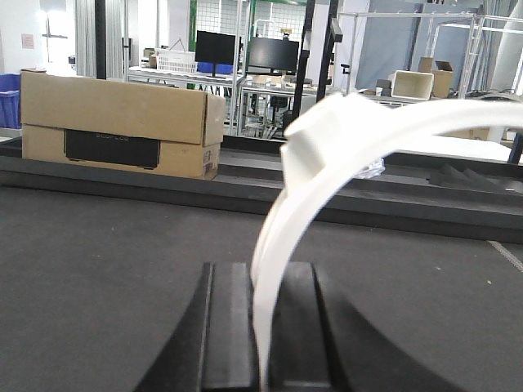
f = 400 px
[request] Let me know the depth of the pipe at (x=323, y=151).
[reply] 0.098 m
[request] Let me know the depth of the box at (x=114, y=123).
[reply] 0.995 m
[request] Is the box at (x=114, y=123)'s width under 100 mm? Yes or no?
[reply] No
